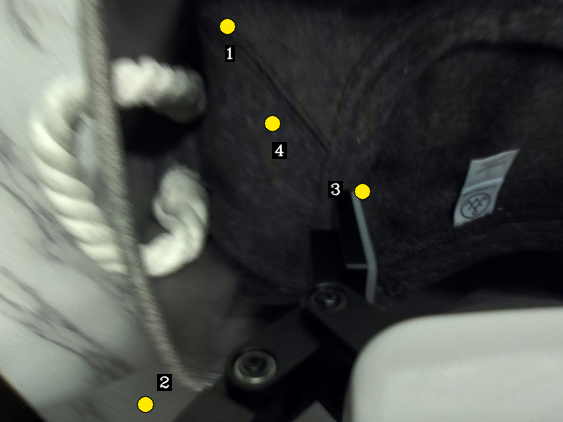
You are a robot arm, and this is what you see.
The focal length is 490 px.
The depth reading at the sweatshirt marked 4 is 0.19 m.
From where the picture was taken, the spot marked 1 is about 0.19 m away.
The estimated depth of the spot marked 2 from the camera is 0.36 m.
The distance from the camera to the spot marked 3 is 0.21 m.
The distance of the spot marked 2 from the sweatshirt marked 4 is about 0.26 m.
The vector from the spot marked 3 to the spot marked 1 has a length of 0.09 m.
